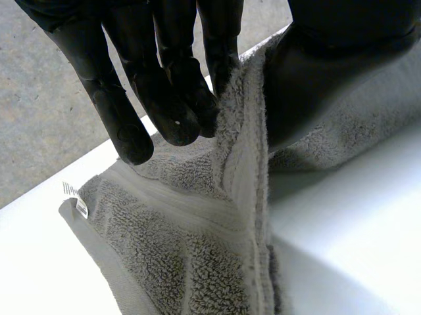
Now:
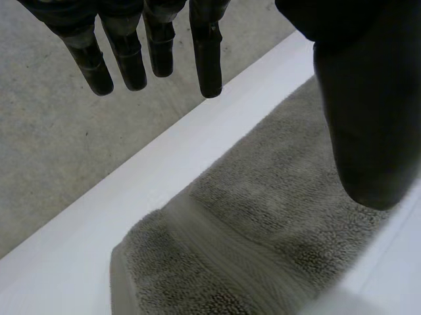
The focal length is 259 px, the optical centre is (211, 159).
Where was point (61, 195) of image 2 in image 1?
[43, 166]
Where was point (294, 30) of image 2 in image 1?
[286, 24]
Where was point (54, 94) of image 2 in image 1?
[40, 67]
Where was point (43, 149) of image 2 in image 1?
[26, 120]
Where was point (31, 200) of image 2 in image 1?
[12, 168]
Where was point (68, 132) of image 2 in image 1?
[52, 106]
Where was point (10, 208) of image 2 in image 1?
out of view
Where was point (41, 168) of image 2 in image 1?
[23, 138]
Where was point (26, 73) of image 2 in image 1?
[13, 43]
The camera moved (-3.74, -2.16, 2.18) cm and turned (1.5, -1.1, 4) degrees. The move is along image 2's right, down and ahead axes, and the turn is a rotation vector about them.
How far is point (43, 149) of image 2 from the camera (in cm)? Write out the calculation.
In image 1: (26, 120)
Lens distortion: small
With the camera's turn undone = (26, 120) rotated by (-1.5, 1.1, -4) degrees = (32, 140)
Parallax in x = 32 - 43 = -11 px
Pixels from centre = 32 - 211 = -179 px
Depth = (focal length * move right - pixels from centre * move ahead) / parallax = (259 * (-3.74) - (-179) * 2.18) / (-11) = (-968.66 - (-390.22)) / (-11) = -578.44 / (-11) = 52.6 cm
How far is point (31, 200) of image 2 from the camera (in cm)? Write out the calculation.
In image 1: (12, 168)
Lens distortion: small
With the camera's turn undone = (12, 168) rotated by (-1.5, 1.1, -4) degrees = (21, 188)
Parallax in y = 188 - 200 = -12 px
Pixels from centre = 188 - 159 = 29 px
Depth = (focal length * move down - pixels from centre * move ahead) / parallax = (259 * (-2.16) - 29 * 2.18) / (-12) = (-559.44 - 63.22) / (-12) = -622.66 / (-12) = 51.9 cm
